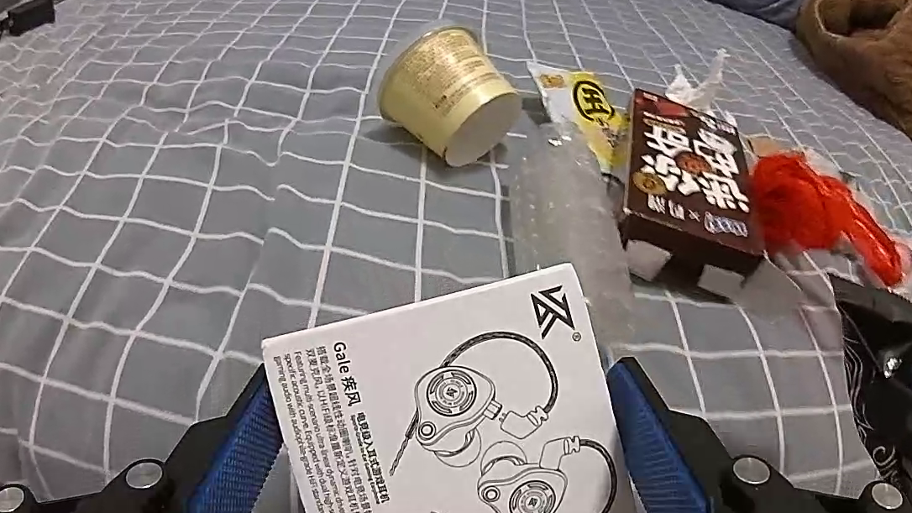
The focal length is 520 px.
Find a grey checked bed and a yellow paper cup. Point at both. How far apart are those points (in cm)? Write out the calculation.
Grey checked bed: at (157, 163), depth: about 30.4 cm
Yellow paper cup: at (451, 91), depth: about 30.3 cm
Gap in the image plane: about 19.9 cm
Depth gap = 30.4 - 30.3 = 0.1 cm
Distance = sqrt(gap in the image plane^2 + depth gap^2) = sqrt(19.9^2 + 0.1^2) = 19.9 cm
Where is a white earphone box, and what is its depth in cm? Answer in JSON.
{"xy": [459, 448], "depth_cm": 9.8}
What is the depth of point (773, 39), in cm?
76.1
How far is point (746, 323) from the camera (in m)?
0.265
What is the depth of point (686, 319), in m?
0.267
